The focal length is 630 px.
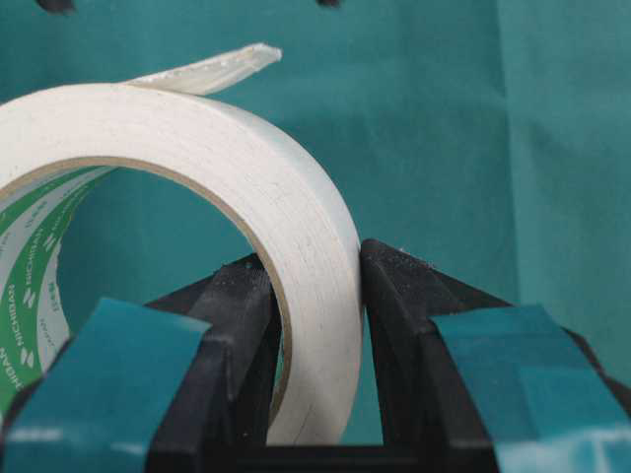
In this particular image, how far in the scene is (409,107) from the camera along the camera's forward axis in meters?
0.310

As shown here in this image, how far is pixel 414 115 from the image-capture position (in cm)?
31.0

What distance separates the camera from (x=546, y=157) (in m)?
0.308

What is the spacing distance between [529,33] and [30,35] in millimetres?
250

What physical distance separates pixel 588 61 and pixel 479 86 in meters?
0.055

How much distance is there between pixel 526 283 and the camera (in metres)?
0.308

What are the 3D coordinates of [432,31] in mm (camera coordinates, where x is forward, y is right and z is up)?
(309, 63, 99)

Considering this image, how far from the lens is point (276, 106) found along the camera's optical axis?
313 millimetres

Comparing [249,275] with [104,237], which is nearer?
[249,275]

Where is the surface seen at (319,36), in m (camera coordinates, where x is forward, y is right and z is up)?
(0.311, 0.008, 0.097)

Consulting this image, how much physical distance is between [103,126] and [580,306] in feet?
0.856

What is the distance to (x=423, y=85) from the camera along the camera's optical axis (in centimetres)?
31.0

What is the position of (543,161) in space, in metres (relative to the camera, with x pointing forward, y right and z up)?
(0.308, 0.118, 0.035)

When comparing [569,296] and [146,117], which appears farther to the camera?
[569,296]

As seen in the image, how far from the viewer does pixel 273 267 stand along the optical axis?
124 mm

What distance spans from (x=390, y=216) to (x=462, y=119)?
0.195ft

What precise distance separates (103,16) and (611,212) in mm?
271

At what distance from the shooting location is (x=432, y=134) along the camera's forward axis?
31.0cm

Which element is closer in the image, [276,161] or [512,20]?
[276,161]

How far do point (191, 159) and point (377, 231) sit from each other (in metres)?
0.199

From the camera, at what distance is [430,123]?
0.310 metres
